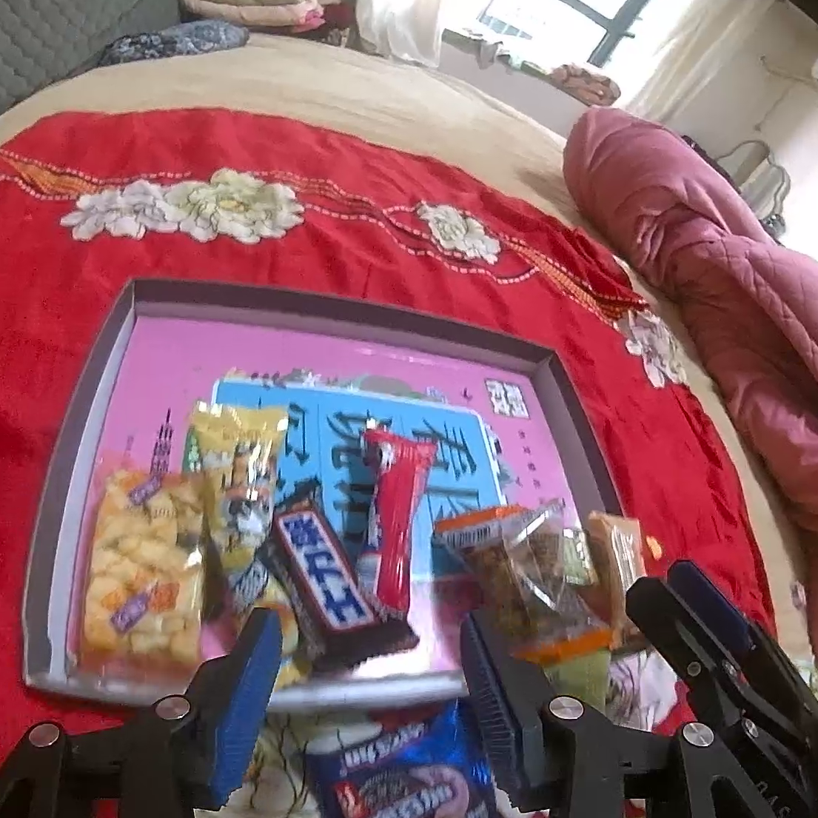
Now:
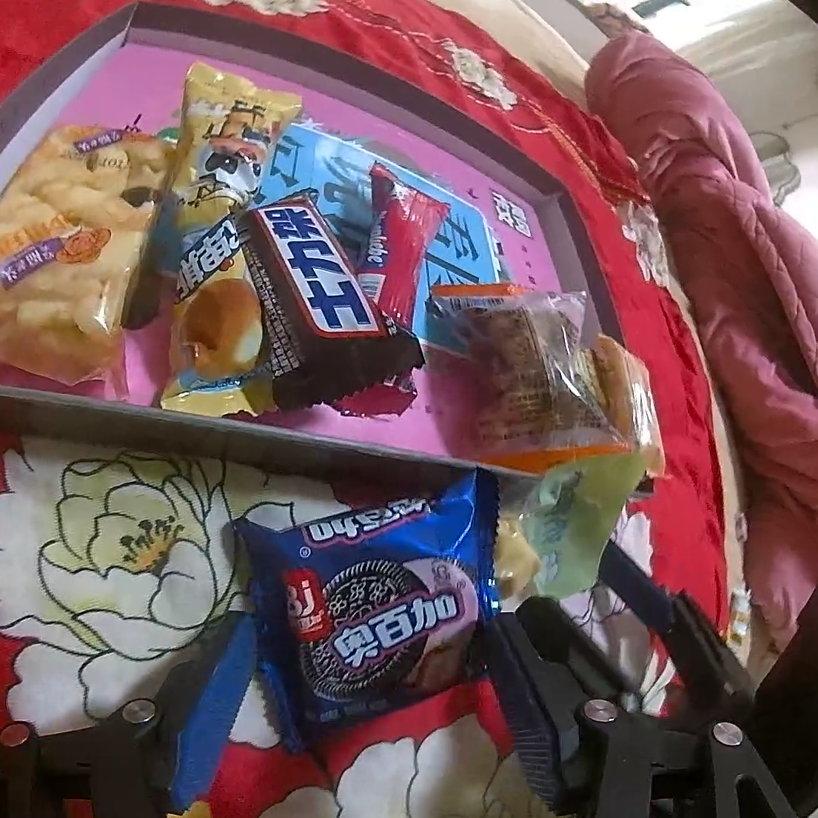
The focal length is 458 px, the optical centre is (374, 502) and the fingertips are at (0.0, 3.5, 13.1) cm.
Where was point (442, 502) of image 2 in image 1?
[433, 726]
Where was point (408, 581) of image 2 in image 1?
[414, 781]
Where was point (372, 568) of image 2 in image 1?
[389, 776]
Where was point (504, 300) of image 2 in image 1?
[490, 528]
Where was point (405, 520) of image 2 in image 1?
[406, 744]
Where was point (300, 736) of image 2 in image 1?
out of view
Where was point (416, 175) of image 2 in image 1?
[411, 400]
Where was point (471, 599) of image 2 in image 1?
[462, 786]
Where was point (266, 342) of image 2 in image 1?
[301, 635]
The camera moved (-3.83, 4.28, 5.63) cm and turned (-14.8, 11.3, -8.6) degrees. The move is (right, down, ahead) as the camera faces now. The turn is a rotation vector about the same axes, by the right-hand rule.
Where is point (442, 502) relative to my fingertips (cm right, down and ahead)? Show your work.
Same point in image 1: (433, 726)
Lens distortion: large, but it mostly cancels out here
With the camera's turn undone = (433, 726) rotated by (14.8, -11.3, 8.6) degrees = (318, 593)
Shift in x = 318 − 442 = -124 px
Pixels from centre = 318 − 374 = -56 px
Depth = (focal length × move right − pixels from centre × move ahead) / shift = (458 × (-3.83) − (-56) × 5.63) / (-124) = (-1754.14 − (-315.28)) / (-124) = -1438.86 / (-124) = 11.6 cm
Right of the camera = (x − centre x) × depth / focal length = (442 − 374) × 11.6 / 458 = 1.7 cm
Down from the camera = (y − centre y) × depth / focal length = (502 − 502) × 11.6 / 458 = 0.0 cm
From the fingertips = (right, down, depth) − fingertips = (1.7, 0.0, 11.6) − (0.0, 3.5, 13.1) = (1.7, -3.5, -1.5) cm
If I closed now, would that point be between the fingertips? no
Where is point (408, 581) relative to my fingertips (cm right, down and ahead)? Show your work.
Same point in image 1: (414, 781)
Lens distortion: large, but it mostly cancels out here
With the camera's turn undone = (414, 781) rotated by (14.8, -11.3, 8.6) degrees = (294, 636)
Shift in x = 294 − 408 = -114 px
Pixels from centre = 294 − 374 = -80 px
Depth = (focal length × move right − pixels from centre × move ahead) / shift = (458 × (-3.83) − (-80) × 5.63) / (-114) = (-1754.14 − (-450.4)) / (-114) = -1303.74 / (-114) = 11.4 cm
Right of the camera = (x − centre x) × depth / focal length = (408 − 374) × 11.4 / 458 = 0.8 cm
Down from the camera = (y − centre y) × depth / focal length = (581 − 502) × 11.4 / 458 = 2.0 cm
From the fingertips = (right, down, depth) − fingertips = (0.8, 2.0, 11.4) − (0.0, 3.5, 13.1) = (0.8, -1.5, -1.7) cm
If I closed now, would that point be between the fingertips? no
